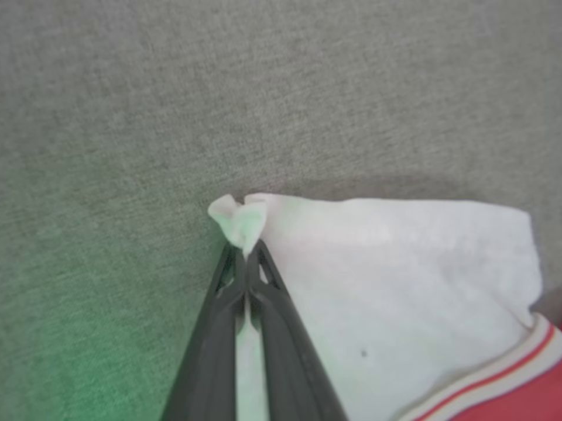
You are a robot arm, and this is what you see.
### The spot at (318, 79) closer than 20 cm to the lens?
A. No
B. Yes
B

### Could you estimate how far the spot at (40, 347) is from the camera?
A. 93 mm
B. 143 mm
A

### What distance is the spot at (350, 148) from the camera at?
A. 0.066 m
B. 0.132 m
B

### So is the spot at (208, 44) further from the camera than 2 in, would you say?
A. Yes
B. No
A

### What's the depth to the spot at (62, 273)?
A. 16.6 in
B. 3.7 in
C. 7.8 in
B

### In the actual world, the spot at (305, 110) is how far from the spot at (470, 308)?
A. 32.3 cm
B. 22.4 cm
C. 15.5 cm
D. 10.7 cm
D

